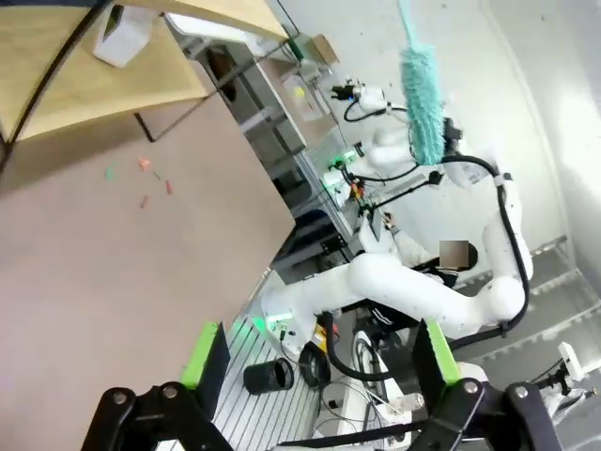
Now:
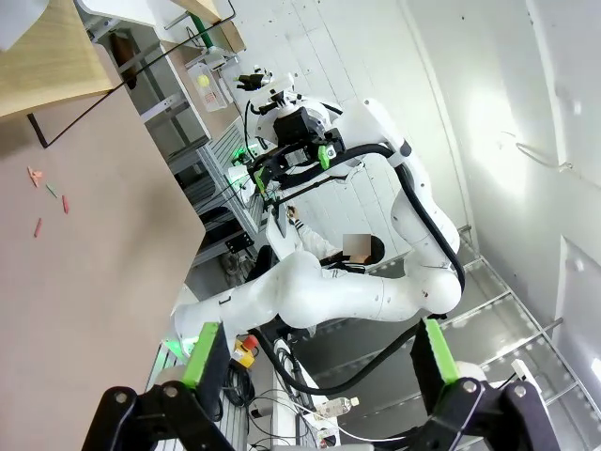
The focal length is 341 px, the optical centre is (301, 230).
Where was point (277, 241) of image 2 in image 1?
[370, 244]
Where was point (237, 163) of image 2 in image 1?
[332, 168]
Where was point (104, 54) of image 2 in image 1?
[200, 69]
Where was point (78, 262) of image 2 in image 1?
[176, 232]
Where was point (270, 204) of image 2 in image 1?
[366, 209]
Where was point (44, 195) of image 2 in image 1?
[151, 178]
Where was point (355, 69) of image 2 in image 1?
[447, 77]
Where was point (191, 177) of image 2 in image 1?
[291, 183]
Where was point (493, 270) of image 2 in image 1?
[586, 282]
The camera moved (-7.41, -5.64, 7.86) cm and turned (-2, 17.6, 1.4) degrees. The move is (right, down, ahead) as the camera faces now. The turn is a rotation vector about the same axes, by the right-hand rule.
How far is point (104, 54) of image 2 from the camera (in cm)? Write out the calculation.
In image 1: (200, 69)
Lens distortion: too large to triangulate
Depth ≈ 68.5 cm
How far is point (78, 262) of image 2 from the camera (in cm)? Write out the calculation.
In image 1: (176, 232)
Lens distortion: too large to triangulate
Depth ≈ 43.1 cm
